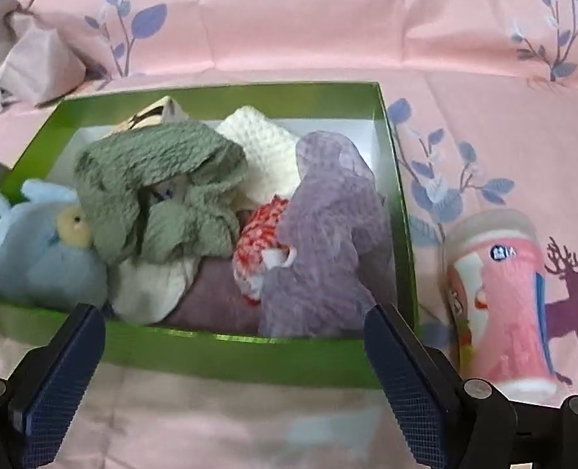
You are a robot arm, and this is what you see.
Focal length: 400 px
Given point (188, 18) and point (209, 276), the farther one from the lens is point (188, 18).
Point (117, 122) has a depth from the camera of 31.4 centimetres.
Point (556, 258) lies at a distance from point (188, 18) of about 46.7 centimetres.
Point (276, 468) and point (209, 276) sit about 12.3 centimetres from each other.
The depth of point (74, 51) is 44.9 centimetres.
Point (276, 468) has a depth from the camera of 18.7 centimetres.
